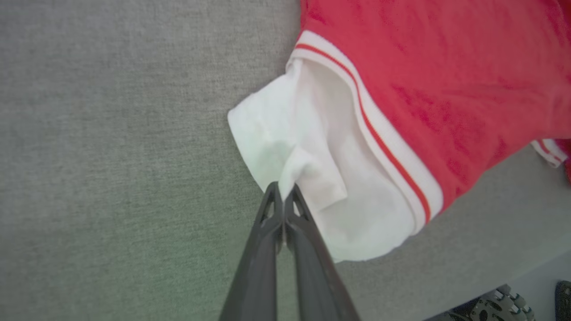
The distance from the camera to the surface at x=69, y=121 is 99 millimetres.
In the comparison between the surface at x=381, y=14 and the surface at x=216, y=71, the closer to the camera is the surface at x=216, y=71.
From the camera's viewpoint, the farther of the surface at x=73, y=293 and the surface at x=427, y=229 is the surface at x=427, y=229.
From where the picture was taken, the surface at x=130, y=121 is about 104 millimetres away.
Measured point to point, the surface at x=69, y=121 and the surface at x=130, y=121 are 27 millimetres apart.
As the crow flies, the surface at x=381, y=14 to the surface at x=51, y=102 is 195 millimetres.
Along the camera's viewing axis, the surface at x=51, y=102 is 98 millimetres out.
